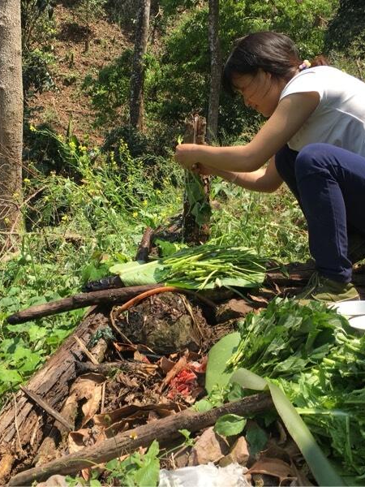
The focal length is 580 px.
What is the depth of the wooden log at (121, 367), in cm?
251.8
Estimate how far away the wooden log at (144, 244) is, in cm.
352.1
